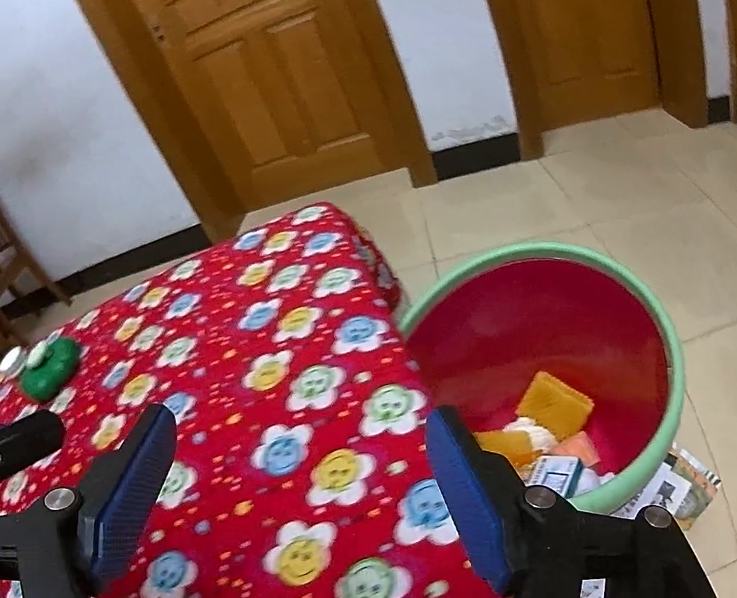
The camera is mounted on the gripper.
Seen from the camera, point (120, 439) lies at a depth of 12 in.
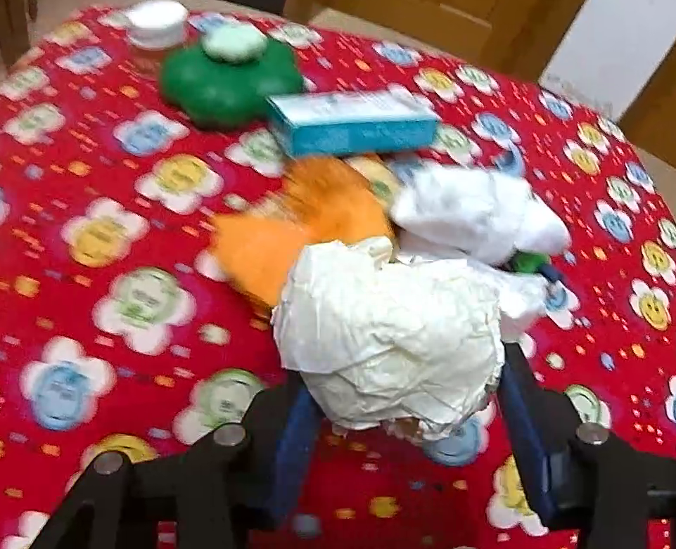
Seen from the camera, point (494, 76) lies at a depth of 14 in.
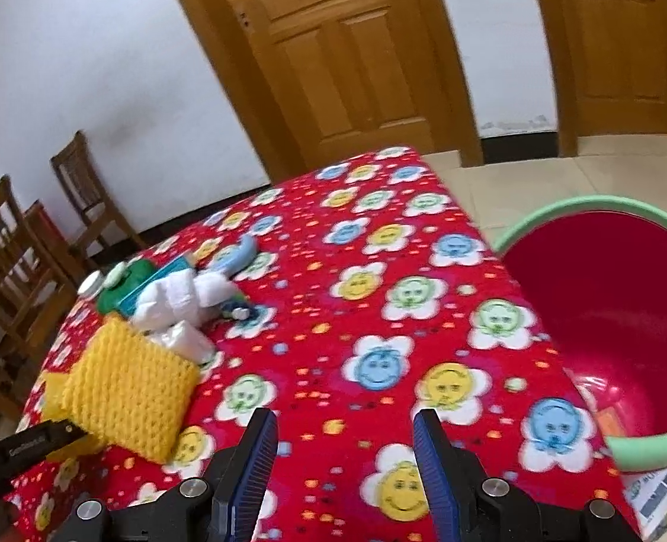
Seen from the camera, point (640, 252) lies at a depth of 10 in.
